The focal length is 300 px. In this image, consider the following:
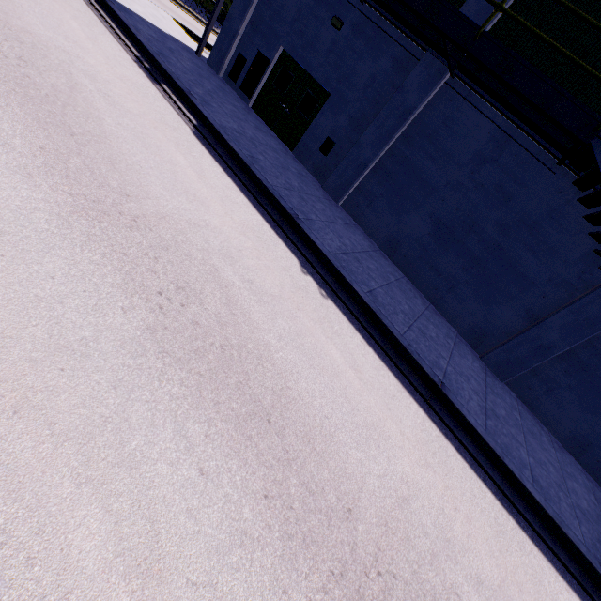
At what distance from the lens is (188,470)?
253 cm

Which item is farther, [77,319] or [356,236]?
[356,236]

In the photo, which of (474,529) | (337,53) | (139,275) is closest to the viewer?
(139,275)

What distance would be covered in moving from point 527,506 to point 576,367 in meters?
4.92

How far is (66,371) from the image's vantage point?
2.45m

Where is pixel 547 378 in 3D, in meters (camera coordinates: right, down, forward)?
(7.25, 2.31, 8.84)

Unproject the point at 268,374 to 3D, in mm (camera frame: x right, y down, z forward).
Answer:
(-411, 935, 3811)

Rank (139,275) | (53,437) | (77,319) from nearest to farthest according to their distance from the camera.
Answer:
(53,437), (77,319), (139,275)

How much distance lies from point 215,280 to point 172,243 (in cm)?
79

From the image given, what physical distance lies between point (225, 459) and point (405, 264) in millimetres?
9134

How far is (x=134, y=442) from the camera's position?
2.42m

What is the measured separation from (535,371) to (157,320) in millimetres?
10439

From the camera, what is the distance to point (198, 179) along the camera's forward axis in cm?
608

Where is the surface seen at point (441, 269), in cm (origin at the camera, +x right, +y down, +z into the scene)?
(461, -103, 980)

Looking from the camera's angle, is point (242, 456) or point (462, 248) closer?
point (242, 456)

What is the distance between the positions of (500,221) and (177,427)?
9.87m

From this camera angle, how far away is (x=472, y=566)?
3.85 m

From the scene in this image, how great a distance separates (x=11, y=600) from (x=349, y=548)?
259 cm

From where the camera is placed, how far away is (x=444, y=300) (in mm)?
9914

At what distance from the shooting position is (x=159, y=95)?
7.77 metres

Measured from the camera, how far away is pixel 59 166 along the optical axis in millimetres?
3896

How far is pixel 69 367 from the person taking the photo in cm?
248
